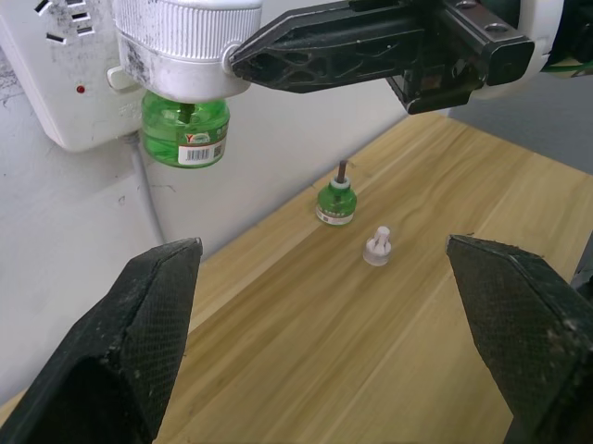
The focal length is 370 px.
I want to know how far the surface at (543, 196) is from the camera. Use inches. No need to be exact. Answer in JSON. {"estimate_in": 18}
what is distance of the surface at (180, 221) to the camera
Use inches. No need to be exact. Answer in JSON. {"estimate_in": 13}
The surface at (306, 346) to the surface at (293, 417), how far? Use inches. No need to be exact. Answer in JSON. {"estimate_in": 2}
